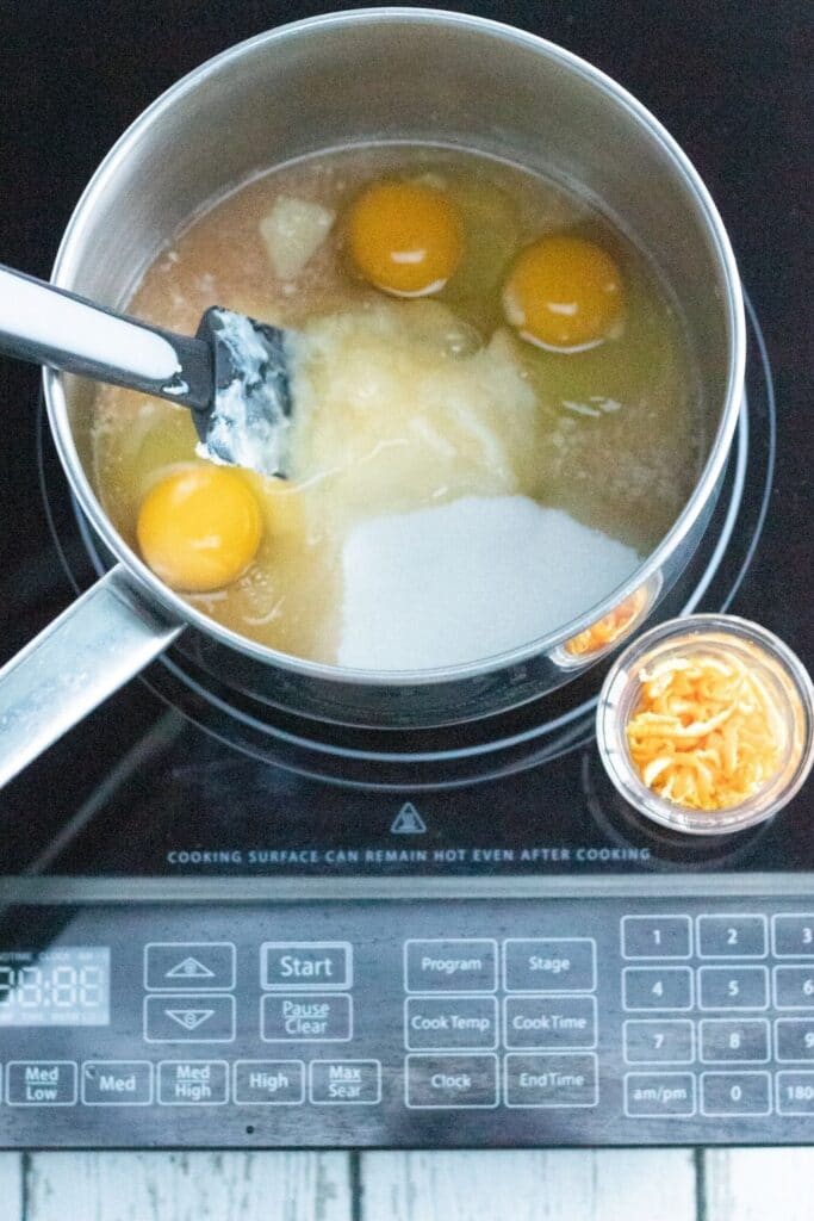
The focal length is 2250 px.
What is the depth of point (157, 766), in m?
0.71
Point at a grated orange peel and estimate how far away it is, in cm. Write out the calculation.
Position in the image: (706, 730)
Edges: (660, 659), (747, 799)
Size in the image = sqrt((747 - 660)^2 + (799 - 659)^2) = 165 px
Real size ≈ 5.2 cm
Distance from the camera = focal length * real size / size in the image = 2250 * 5.2 / 165 = 70.9 cm
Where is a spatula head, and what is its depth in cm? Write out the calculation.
Position in the image: (247, 394)
Edges: (240, 314), (253, 469)
Size in the image = sqrt((253 - 240)^2 + (469 - 314)^2) = 156 px
Real size ≈ 4.7 cm
Distance from the camera = focal length * real size / size in the image = 2250 * 4.7 / 156 = 67.8 cm
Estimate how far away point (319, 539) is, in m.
0.70
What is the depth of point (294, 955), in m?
0.70
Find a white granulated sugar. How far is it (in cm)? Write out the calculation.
Position in the image: (468, 581)
Edges: (345, 608), (629, 547)
Size in the image = sqrt((629 - 345)^2 + (608 - 547)^2) = 290 px
Real size ≈ 9.0 cm
Distance from the camera = focal length * real size / size in the image = 2250 * 9.0 / 290 = 69.8 cm
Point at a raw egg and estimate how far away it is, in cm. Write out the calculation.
Position in the image: (199, 527)
Edges: (169, 586), (231, 470)
Size in the image = sqrt((231 - 169)^2 + (586 - 470)^2) = 132 px
Real size ≈ 4.0 cm
Distance from the camera = focal length * real size / size in the image = 2250 * 4.0 / 132 = 68.2 cm
